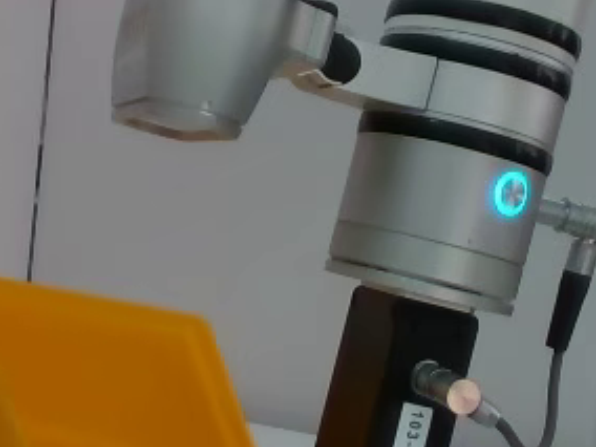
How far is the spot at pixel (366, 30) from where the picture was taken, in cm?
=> 83.5cm
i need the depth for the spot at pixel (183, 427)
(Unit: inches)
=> 20.3in
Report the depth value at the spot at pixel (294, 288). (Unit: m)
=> 0.853m
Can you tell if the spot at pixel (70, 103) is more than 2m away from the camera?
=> No
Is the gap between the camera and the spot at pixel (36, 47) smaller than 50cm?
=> No
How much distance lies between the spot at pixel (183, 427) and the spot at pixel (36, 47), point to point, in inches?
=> 17.2in
